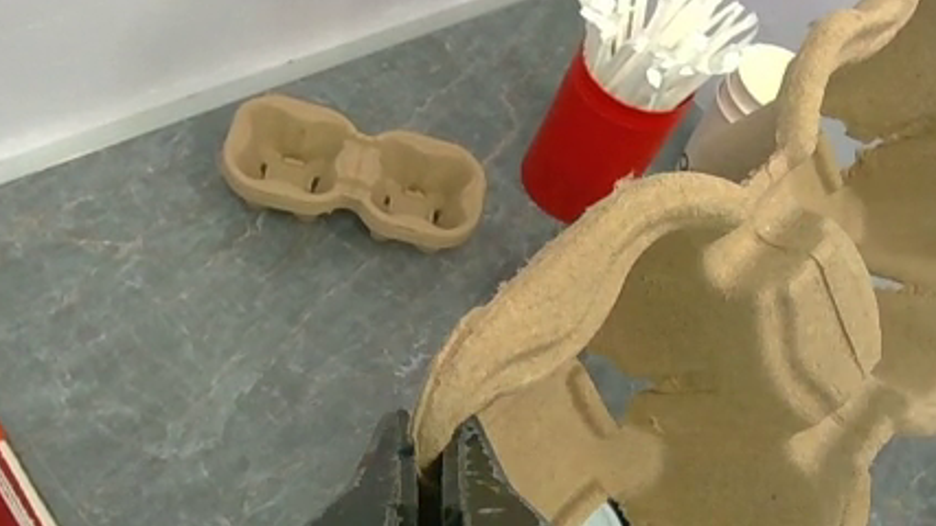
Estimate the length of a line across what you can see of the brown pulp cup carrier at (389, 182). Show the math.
Actual size ≈ 21.4 cm
Edge pixels: (227, 138), (481, 208)
Size in the image = √((481 - 227)² + (208 - 138)²) = 263 px
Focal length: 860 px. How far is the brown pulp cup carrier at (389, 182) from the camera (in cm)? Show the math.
Distance from the camera = focal length · actual size / size in the image = 860 · 21.4 / 263 = 70.0 cm
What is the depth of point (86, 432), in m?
0.600
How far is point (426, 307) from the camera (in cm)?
72.2
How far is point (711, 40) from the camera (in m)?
0.683
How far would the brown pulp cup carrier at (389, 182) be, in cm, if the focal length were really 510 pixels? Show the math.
Distance from the camera = focal length · actual size / size in the image = 510 · 21.4 / 263 = 41.5 cm
